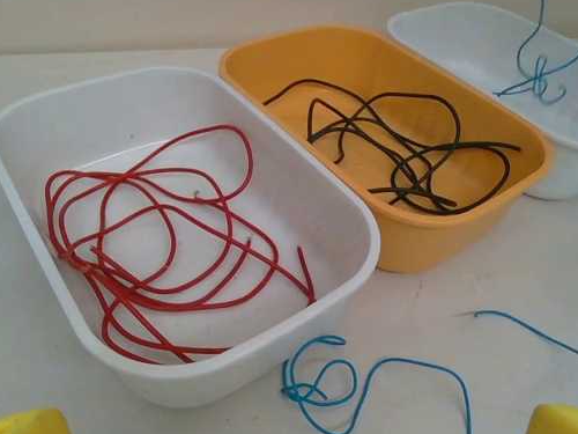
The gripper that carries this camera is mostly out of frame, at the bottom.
how far is the orange plastic tub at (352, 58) off the gripper centerline, left or right? Round it. Use a full sentence. Answer: The lateral shift required before the jaws line up with the orange plastic tub is 5 centimetres right.
how far to the rounded white plastic tray at (99, 123) from gripper tips in each direction
Round it. Use a full sentence. Answer: Seen from the gripper's frame, the fingertips reach the rounded white plastic tray at (99, 123) by moving 15 centimetres left, 2 centimetres up and 28 centimetres forward.
distance from camera to the orange plastic tub? Round it. Use a full sentence. Answer: The estimated depth of the orange plastic tub from the camera is 43 centimetres.
